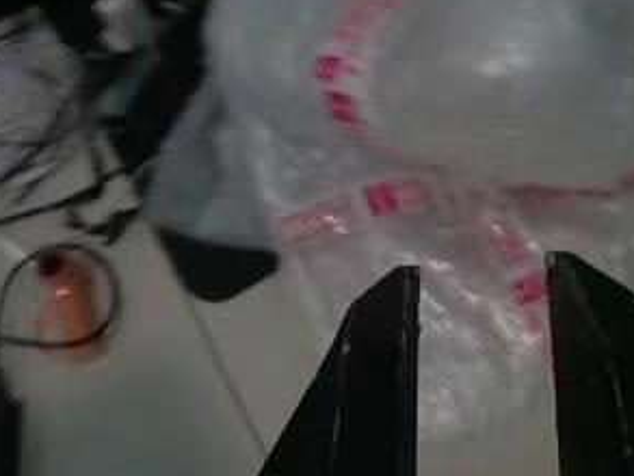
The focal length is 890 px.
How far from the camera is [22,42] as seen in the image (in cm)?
108.6

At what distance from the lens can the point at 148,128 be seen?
0.957 m

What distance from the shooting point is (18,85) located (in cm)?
105.8

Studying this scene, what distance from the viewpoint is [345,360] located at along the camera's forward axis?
0.093 metres

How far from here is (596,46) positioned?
62.2 centimetres

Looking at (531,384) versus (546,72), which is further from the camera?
(531,384)

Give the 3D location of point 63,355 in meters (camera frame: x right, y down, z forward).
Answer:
(-0.246, 0.114, 0.909)

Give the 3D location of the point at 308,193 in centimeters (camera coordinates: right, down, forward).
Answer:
(-0.7, -4.3, 84.8)

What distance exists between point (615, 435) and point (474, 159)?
610mm

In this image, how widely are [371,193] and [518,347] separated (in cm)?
19.4

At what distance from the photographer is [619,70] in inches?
25.31

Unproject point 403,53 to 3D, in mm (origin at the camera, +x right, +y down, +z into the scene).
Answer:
(66, -142, 667)

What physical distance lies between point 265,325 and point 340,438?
31.55 inches

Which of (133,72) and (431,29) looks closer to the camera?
(431,29)

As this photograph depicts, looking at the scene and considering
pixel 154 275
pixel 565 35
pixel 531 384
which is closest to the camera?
pixel 565 35

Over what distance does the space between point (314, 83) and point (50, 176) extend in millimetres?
395

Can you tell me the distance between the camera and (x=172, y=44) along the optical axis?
986 millimetres

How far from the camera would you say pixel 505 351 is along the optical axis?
78.0cm

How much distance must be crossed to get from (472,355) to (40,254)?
1.444 feet

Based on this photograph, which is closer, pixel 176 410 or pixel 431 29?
pixel 431 29

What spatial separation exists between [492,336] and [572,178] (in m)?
0.173

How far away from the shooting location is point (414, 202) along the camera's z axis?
822mm

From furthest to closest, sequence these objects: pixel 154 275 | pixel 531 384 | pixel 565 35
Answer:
pixel 154 275 → pixel 531 384 → pixel 565 35
